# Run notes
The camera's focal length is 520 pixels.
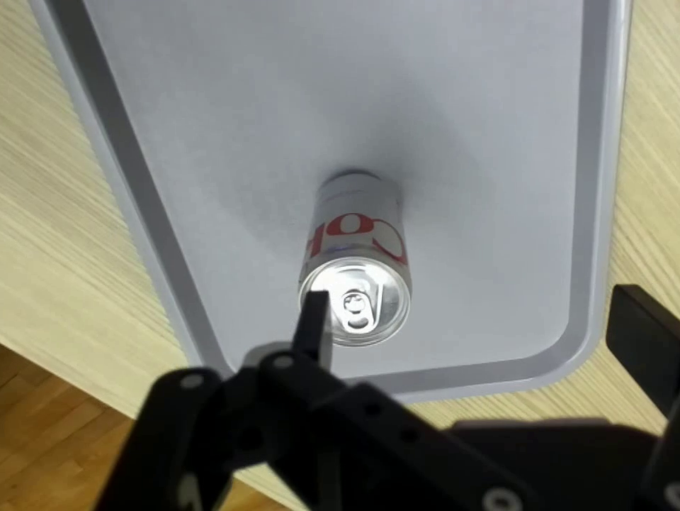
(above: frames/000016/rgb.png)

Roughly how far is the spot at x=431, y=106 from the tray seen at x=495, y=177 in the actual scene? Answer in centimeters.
6.3 centimeters
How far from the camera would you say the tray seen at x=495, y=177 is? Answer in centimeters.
32.2 centimeters
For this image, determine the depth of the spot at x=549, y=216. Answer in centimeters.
33.4 centimeters
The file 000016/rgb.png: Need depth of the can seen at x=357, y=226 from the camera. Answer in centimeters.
25.7 centimeters
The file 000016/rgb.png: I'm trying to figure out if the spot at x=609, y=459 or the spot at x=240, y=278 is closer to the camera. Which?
the spot at x=609, y=459
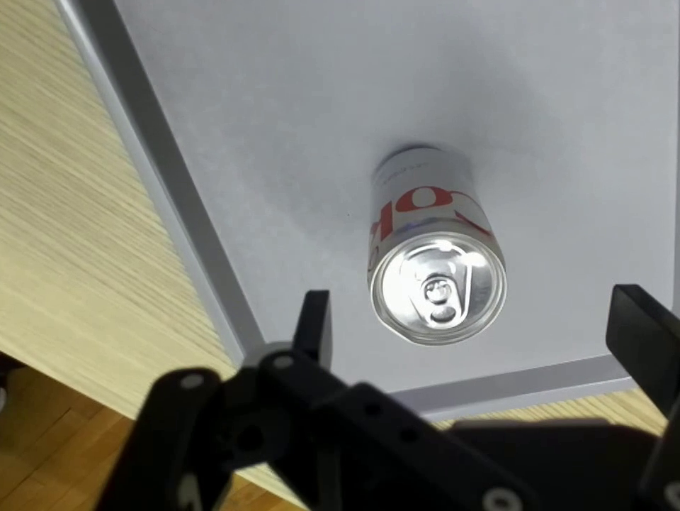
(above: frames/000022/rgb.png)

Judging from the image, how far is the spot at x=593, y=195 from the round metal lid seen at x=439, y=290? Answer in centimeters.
14.4 centimeters
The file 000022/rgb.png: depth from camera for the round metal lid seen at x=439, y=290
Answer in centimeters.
20.1 centimeters
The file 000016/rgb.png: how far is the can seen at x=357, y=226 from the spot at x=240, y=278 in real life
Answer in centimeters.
14.2 centimeters
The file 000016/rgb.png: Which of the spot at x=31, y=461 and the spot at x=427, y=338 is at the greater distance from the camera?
the spot at x=31, y=461
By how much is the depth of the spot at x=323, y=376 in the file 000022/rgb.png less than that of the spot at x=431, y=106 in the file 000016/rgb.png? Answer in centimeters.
19.4 centimeters
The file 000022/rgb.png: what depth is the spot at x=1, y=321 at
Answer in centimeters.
36.3 centimeters
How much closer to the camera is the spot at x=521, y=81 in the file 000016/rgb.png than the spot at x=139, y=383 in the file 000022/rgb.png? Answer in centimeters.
9.1 centimeters
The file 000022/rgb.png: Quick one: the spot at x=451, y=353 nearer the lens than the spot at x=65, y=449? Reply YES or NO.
YES
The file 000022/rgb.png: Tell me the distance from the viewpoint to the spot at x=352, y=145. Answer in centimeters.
28.3 centimeters
